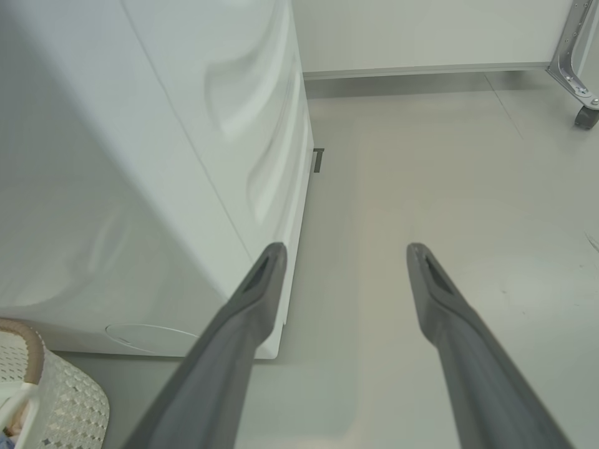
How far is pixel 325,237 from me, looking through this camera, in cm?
About 49.9 cm
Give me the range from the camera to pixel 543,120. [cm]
About 62.4 cm
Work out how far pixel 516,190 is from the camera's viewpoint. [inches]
About 19.6 in
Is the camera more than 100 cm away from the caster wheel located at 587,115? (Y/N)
N
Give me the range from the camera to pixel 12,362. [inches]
About 14.2 in
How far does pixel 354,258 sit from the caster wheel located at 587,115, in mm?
About 582 mm
